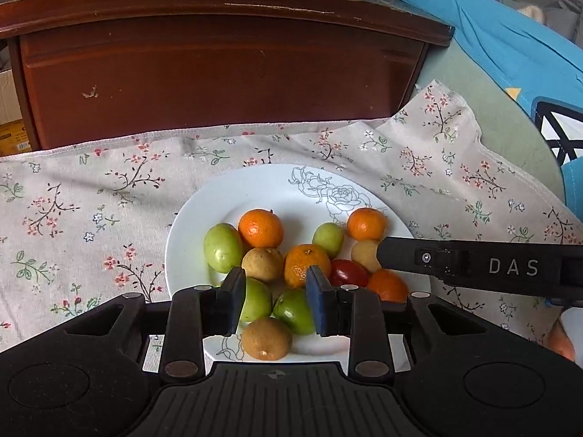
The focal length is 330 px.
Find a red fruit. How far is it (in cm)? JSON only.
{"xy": [349, 273], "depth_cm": 22.2}
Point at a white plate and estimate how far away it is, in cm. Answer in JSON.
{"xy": [207, 208], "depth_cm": 25.2}
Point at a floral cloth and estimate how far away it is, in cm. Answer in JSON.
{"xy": [59, 208], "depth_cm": 23.1}
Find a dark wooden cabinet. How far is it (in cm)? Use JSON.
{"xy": [212, 69], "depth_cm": 27.4}
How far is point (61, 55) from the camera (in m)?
0.203
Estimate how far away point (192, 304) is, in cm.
9.1
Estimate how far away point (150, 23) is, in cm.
21.8
